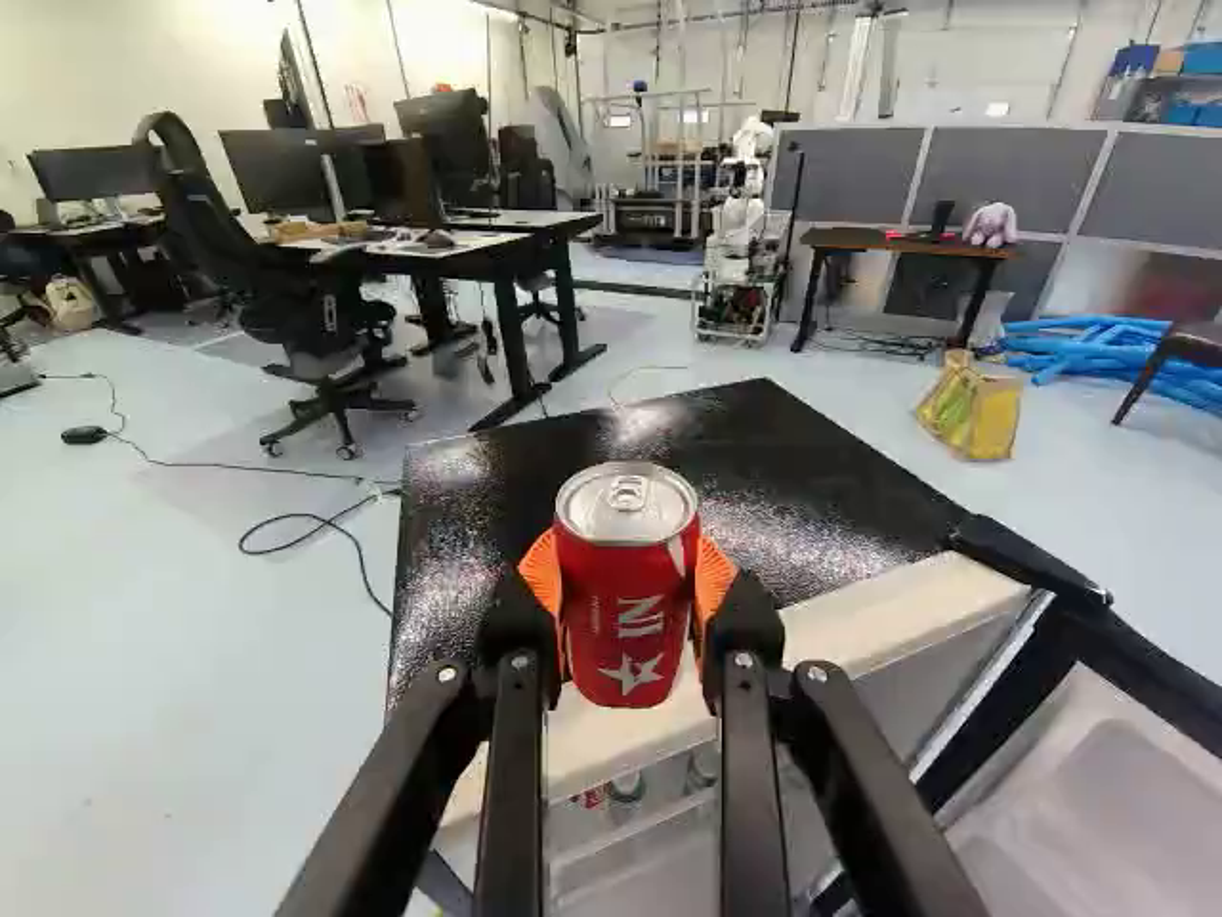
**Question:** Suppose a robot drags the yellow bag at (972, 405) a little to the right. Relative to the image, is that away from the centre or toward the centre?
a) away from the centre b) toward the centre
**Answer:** a

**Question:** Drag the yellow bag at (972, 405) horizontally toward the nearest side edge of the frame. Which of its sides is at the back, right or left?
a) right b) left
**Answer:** b

